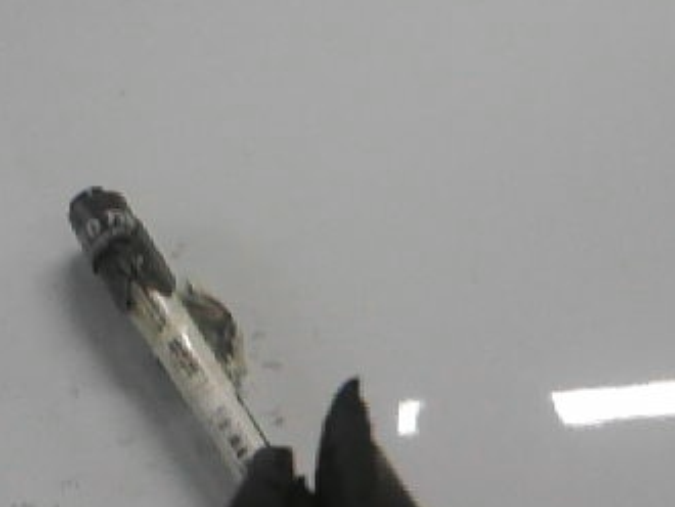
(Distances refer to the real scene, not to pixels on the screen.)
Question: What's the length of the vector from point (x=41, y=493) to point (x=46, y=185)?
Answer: I get 0.106 m.

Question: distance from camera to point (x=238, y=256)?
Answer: Its depth is about 0.346 m.

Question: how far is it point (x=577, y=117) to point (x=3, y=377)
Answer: Approximately 0.217 m.

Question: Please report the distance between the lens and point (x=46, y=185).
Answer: That's 0.350 m.

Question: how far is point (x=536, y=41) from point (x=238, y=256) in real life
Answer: The distance is about 0.131 m.

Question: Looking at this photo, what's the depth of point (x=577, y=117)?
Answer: Around 0.357 m.

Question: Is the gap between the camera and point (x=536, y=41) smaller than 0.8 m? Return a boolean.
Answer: true

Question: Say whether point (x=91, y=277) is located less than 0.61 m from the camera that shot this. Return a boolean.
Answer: true

